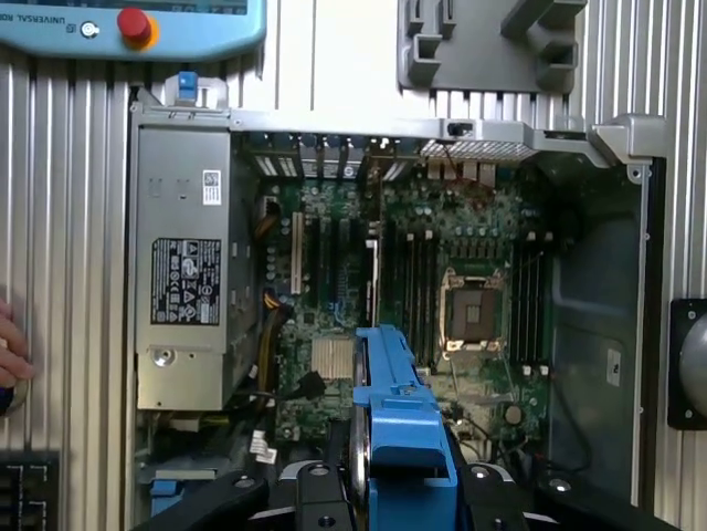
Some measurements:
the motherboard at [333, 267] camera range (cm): 47.8
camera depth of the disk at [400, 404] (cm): 10.7
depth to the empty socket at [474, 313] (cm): 48.8
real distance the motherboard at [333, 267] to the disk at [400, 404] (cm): 37.4
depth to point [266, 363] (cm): 39.5
